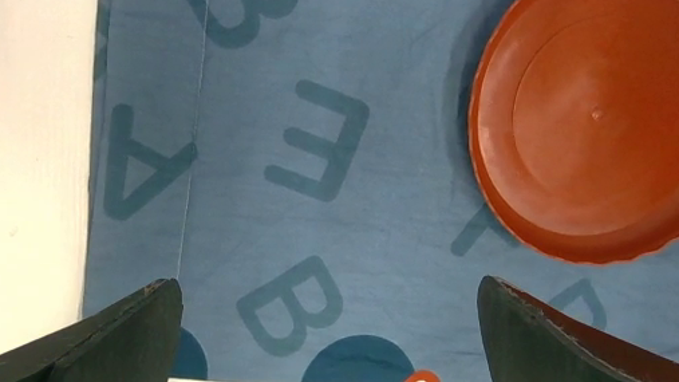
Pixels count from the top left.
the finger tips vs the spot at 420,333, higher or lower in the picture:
Higher.
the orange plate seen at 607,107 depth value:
30 centimetres.
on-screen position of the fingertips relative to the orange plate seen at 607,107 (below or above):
Below.
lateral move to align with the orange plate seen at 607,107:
16 centimetres right.
